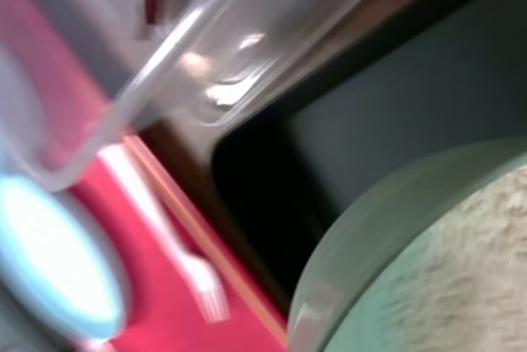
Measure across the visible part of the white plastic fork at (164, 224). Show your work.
Actual size: about 14.9 cm
Edge pixels: (112, 145), (226, 319)
Size in pixels = sqrt((226 - 112)^2 + (319 - 145)^2) = 208 px
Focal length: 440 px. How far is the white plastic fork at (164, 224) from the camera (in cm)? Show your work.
Distance = focal length * actual size / size in pixels = 440 * 14.9 / 208 = 31.5 cm
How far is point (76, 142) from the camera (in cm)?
31.2
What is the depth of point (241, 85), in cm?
21.8
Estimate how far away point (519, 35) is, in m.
0.153
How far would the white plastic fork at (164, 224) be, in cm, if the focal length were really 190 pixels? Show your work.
Distance = focal length * actual size / size in pixels = 190 * 14.9 / 208 = 13.6 cm
